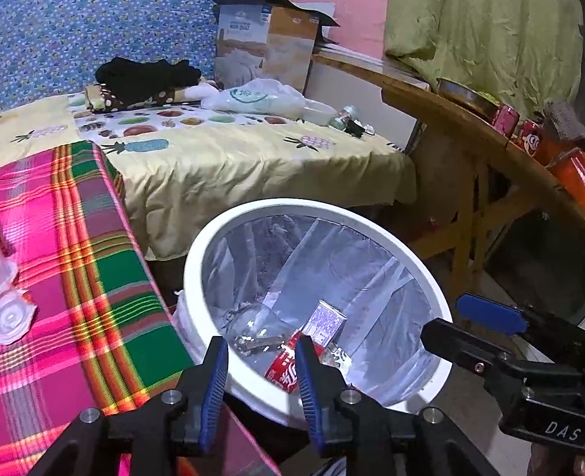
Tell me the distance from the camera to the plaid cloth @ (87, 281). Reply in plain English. I'd estimate 15.7 cm.
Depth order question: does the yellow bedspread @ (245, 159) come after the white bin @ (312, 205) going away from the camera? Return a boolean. True
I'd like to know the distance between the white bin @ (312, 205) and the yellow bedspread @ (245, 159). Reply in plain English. Approximately 33.9 cm.
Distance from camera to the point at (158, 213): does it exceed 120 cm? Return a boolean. False
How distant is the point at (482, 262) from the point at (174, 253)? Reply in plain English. Estimated: 96.4 cm.
